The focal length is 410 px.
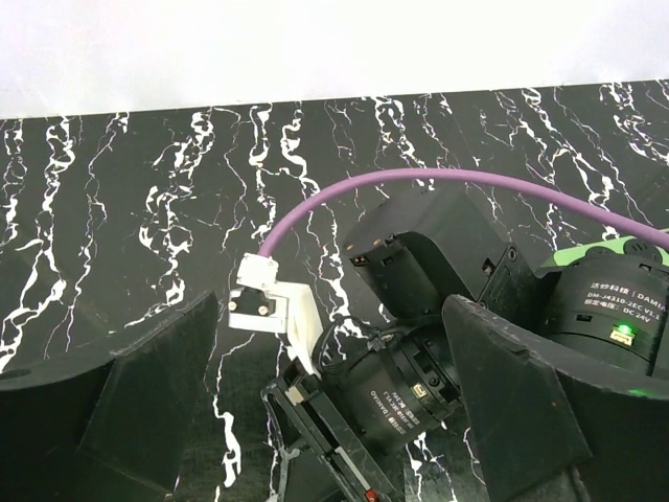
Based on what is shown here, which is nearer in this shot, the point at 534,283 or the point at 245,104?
the point at 534,283

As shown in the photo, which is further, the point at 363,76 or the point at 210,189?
the point at 363,76

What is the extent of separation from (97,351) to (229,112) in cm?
47.7

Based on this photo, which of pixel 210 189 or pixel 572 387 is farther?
pixel 210 189

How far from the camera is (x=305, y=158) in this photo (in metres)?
0.479

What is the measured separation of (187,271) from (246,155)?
162 mm

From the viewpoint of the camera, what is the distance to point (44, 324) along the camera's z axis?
0.352m

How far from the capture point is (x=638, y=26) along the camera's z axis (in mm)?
529

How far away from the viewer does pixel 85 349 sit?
0.090 meters

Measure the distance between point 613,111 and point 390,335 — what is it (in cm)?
54.5

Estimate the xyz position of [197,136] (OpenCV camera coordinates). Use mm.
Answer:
(-166, -142, 486)

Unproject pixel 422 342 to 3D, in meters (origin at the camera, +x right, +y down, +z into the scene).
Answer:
(0.048, 0.048, 0.223)

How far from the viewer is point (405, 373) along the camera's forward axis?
22.3cm

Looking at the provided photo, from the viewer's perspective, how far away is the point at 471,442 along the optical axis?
1.064ft

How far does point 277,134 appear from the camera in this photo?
0.497 meters

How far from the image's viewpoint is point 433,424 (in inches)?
8.90

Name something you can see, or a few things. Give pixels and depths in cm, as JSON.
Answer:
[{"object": "black motor housing", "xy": [612, 303], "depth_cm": 16.8}]

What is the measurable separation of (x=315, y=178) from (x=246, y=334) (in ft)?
0.641
